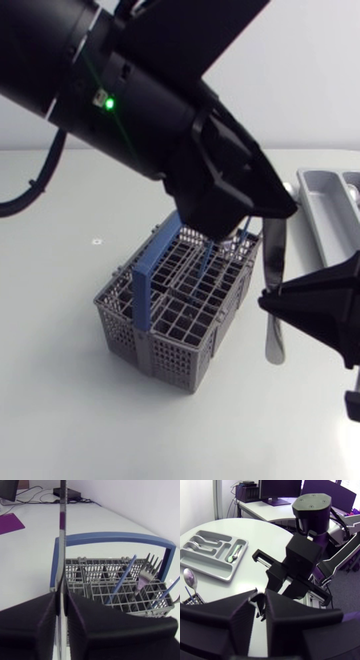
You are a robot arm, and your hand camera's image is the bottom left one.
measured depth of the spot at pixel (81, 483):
110 centimetres.
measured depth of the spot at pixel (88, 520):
80 centimetres.
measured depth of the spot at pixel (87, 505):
101 centimetres.
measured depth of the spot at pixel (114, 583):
29 centimetres.
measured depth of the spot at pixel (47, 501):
103 centimetres.
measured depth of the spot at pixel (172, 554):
26 centimetres.
